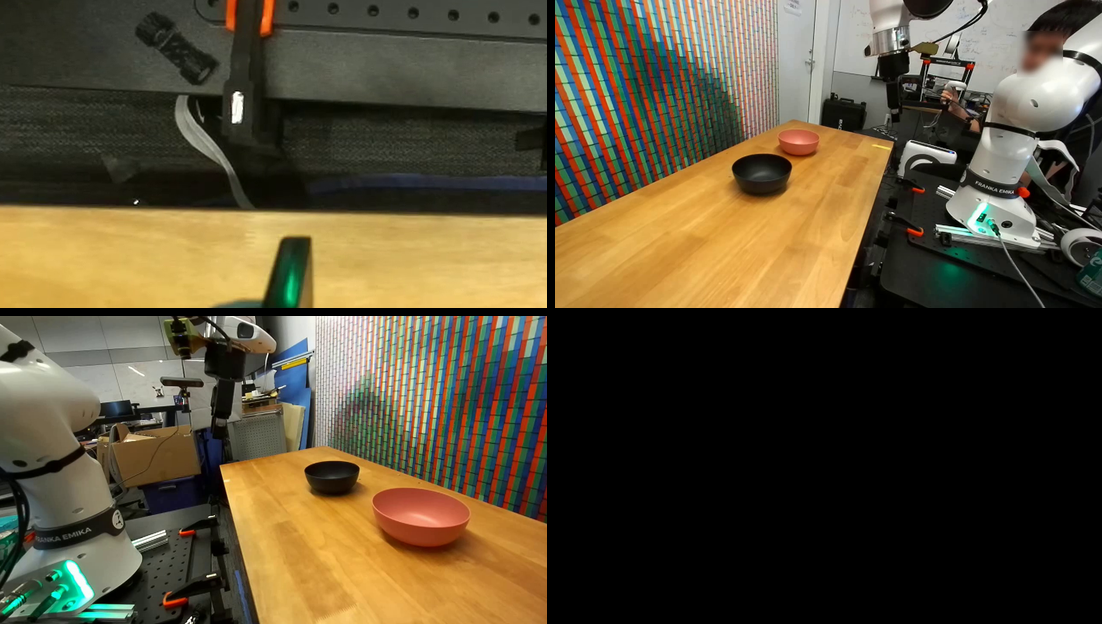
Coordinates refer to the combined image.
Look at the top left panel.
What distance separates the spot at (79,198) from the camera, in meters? 1.245 meters.
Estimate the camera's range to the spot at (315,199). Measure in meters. It's 1.172 meters away.
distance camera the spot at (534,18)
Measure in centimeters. Close to 45.4 centimeters.
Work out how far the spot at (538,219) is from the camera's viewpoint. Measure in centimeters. It's roughly 38.6 centimeters from the lens.
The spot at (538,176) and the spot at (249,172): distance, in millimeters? About 514 millimeters.
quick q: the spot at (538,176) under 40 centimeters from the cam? Nope.
